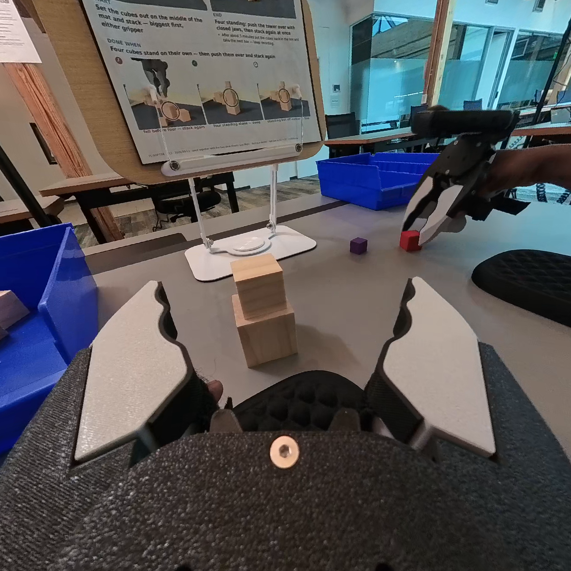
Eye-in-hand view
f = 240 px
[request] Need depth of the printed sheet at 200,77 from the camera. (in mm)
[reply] 315mm.
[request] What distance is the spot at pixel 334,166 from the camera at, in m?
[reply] 0.666m.
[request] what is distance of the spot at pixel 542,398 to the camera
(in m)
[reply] 0.174m.
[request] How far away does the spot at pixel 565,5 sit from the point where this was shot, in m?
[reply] 4.780m.
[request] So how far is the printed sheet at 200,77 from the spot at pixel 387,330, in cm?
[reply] 39.3cm.
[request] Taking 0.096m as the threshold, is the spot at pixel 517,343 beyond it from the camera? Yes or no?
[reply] Yes.
